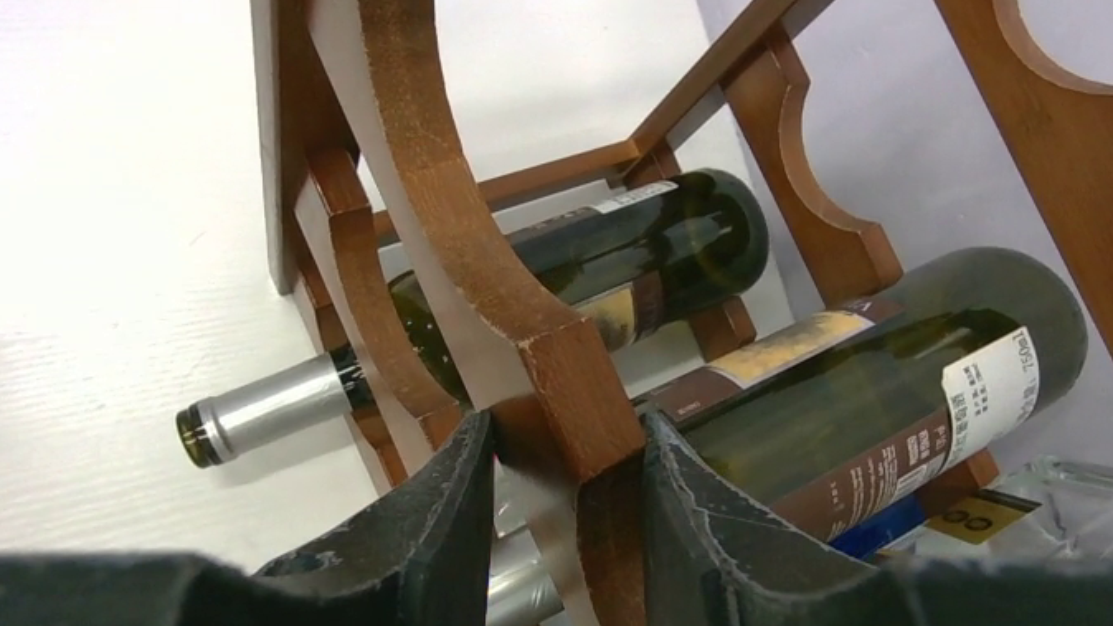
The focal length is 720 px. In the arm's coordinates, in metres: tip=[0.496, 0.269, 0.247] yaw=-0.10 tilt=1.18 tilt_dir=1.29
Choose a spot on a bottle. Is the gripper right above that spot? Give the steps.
Bottle: pixel (653, 253)
Spot straight below the gripper: (566, 426)
Error right in the picture ≈ 0.106 m
Error up in the picture ≈ 0.108 m
Picture right, in the arm's axes = (cos(yaw), sin(yaw)) = (cos(-0.10), sin(-0.10)) = (0.995, -0.100)
Picture up, in the arm's axes = (-sin(yaw), cos(yaw)) = (0.100, 0.995)
Move = error right × picture right + error up × picture up = 0.106 × (0.995, -0.100) + 0.108 × (0.100, 0.995) = (0.116, 0.097) m
Target = tip + move = (0.496, 0.269) + (0.116, 0.097) = (0.612, 0.366) m
Distance to move = √(0.116² + 0.097²) = 0.151 m
Lined up (within 0.02 m)? 0.151 ≥ 0.02, so no
